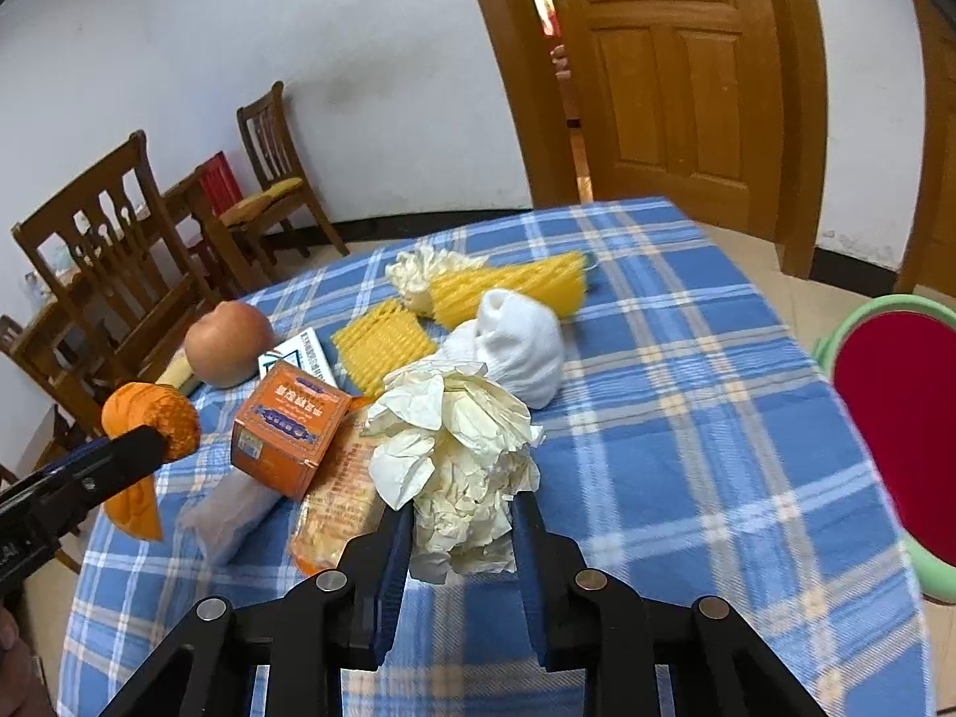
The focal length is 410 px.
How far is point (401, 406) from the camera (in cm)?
11.3
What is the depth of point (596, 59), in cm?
103.4
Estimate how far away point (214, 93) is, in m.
1.348
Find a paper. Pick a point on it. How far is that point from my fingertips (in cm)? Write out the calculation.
Where the fingertips would meet: at (468, 510), depth ≈ 12.9 cm
Paper: at (454, 454), depth ≈ 11.3 cm
Forward = object depth − fingertip depth = 11.3 − 12.9 = -1.6 cm
Right of the fingertips ≈ -0.4 cm
Down from the fingertips ≈ -2.1 cm
Total distance = √(forward² + right² + down²) = √((-1.6)² + (-0.4)² + (-2.1)²) = 2.7 cm
